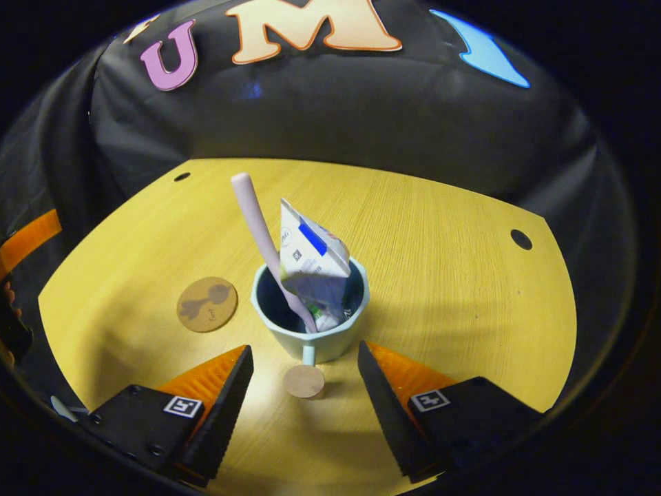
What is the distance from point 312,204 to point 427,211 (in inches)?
7.72

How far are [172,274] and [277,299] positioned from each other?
0.695 ft

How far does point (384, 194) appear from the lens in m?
0.388

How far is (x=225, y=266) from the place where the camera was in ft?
0.894

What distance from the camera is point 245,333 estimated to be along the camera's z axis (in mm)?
205

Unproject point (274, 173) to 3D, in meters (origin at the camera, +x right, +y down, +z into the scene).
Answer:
(-0.121, -0.189, 0.462)

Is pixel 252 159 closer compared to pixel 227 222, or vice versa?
pixel 227 222

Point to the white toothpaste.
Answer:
(310,257)

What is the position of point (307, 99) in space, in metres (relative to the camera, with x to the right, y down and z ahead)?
(-0.035, -0.353, 0.365)

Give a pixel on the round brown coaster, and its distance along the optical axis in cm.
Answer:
(207, 303), 22.5 cm

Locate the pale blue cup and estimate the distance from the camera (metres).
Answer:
(332,346), 0.135 metres

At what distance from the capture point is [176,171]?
0.566 meters

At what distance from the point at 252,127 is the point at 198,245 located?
1.194 ft

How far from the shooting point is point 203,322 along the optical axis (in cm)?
20.7

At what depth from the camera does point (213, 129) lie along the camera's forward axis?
1.519 ft

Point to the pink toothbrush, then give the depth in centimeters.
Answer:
(258, 228), 10.8 centimeters

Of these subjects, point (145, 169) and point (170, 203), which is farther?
point (145, 169)

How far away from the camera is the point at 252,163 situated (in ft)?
1.699

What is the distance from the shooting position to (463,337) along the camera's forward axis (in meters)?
0.191

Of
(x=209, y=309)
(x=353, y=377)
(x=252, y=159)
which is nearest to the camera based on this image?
(x=353, y=377)

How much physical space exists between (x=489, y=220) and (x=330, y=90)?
1.357 feet
